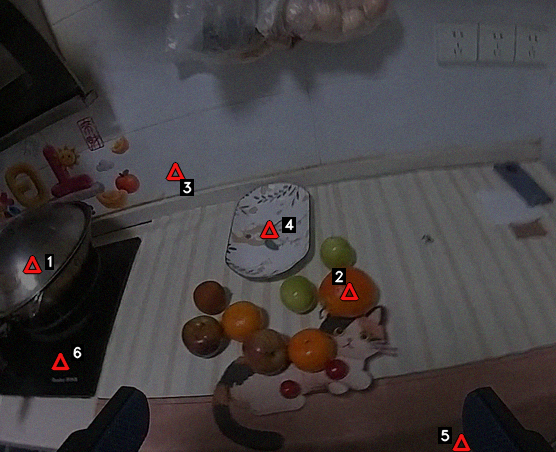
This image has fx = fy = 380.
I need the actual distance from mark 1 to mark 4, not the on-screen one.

roughly 19 inches

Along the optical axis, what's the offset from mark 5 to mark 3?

roughly 16 inches

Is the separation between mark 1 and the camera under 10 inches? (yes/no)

no

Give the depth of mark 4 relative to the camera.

roughly 30 inches

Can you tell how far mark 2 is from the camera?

roughly 21 inches

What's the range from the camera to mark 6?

roughly 25 inches

